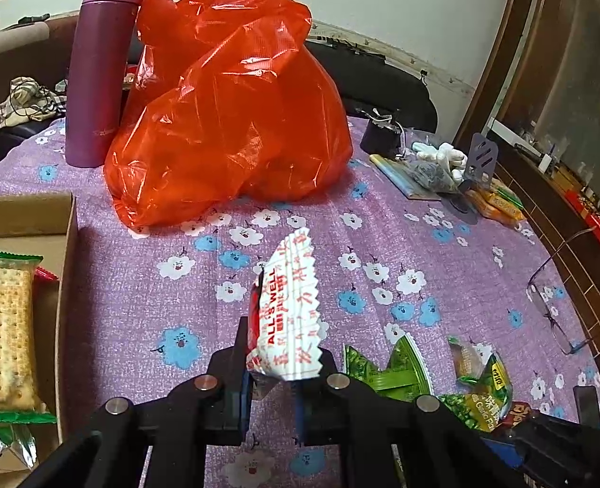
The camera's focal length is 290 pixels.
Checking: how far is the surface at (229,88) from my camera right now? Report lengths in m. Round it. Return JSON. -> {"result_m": 0.19}
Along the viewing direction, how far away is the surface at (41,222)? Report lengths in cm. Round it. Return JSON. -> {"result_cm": 16}
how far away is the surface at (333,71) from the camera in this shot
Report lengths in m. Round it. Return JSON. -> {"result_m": 1.24}
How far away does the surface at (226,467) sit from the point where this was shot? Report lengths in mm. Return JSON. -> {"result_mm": 114}
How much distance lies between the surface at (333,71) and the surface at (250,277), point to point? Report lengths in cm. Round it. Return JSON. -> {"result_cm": 136}
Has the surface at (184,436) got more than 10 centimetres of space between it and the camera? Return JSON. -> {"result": false}
